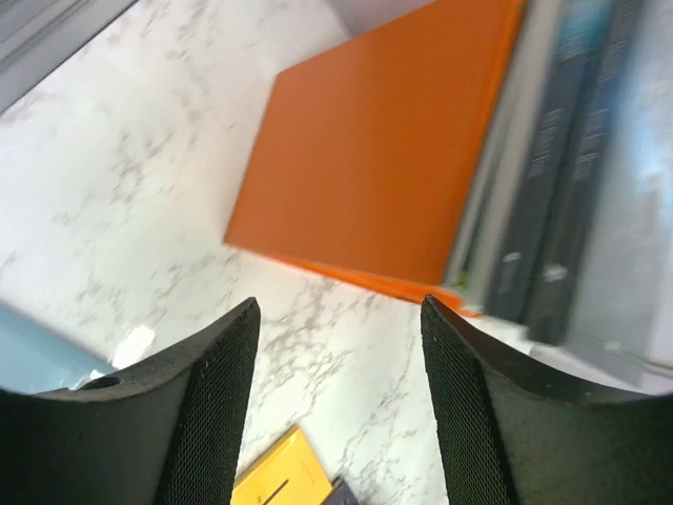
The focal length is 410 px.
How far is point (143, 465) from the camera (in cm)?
6.5
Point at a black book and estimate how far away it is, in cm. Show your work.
Position in the image: (575, 197)
Edges: (569, 165), (599, 173)
Apparent size = sqrt((599 - 569)^2 + (173 - 165)^2) = 31 px
Real size ≈ 1.5 cm
Depth = focal length * real size / apparent size = 410 * 1.5 / 31 = 19.8 cm
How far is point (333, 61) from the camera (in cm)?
44.9
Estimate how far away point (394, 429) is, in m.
0.779
